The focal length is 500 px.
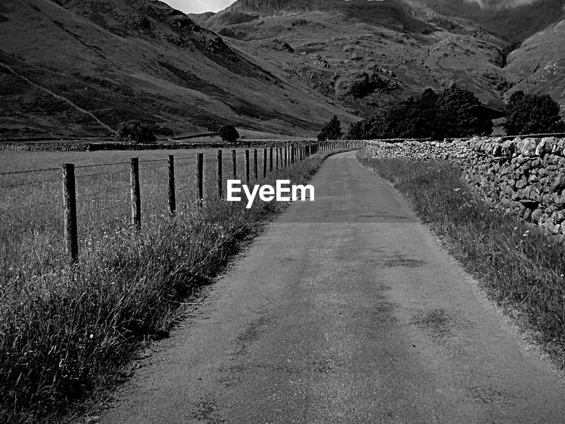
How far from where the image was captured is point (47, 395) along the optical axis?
405 cm

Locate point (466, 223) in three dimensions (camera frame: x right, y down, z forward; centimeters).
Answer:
(387, 24, 1024)

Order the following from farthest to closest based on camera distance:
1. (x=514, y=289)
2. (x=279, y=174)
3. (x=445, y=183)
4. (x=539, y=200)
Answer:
(x=279, y=174) → (x=445, y=183) → (x=539, y=200) → (x=514, y=289)

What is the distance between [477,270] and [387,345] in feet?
9.96

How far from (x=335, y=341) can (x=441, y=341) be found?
110 cm

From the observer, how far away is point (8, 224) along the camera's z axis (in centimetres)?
1089

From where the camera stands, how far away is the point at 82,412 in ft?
13.1

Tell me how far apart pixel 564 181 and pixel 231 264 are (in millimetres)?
5866

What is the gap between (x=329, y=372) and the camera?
4.46 metres

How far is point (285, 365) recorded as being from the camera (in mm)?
4613

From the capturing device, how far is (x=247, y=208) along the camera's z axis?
43.3 ft

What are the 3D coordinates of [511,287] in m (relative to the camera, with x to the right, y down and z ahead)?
(2.94, 0.96, 6.25)

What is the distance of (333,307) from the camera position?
6.20 metres

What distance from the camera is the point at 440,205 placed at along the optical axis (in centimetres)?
1224

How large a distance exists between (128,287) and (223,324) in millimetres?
1191

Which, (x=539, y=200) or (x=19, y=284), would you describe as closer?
(x=19, y=284)

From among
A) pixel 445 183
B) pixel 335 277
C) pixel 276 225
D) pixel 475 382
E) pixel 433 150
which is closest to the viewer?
pixel 475 382

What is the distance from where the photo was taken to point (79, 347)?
4.60m

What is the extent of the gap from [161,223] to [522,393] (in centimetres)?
719

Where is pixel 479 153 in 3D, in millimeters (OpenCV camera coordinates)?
(6193, -1843, 15256)

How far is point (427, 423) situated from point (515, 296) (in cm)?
312

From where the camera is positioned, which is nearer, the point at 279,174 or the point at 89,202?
the point at 89,202

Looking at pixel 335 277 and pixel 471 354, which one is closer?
pixel 471 354
